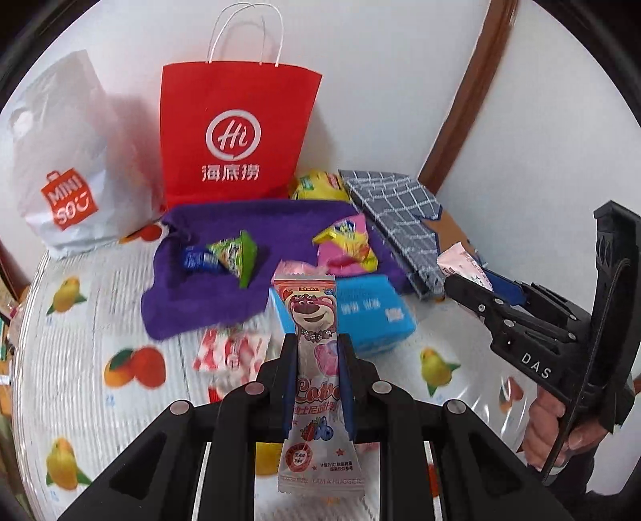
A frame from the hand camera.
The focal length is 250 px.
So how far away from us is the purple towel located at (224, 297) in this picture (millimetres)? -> 257 mm
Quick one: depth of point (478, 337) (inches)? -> 13.9 in
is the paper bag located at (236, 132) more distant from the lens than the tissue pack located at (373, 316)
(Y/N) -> Y
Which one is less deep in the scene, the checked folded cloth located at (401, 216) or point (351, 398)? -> Point (351, 398)
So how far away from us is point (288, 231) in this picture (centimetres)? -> 41.4 cm
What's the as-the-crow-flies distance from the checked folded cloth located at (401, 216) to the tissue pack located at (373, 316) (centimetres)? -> 32.7 cm
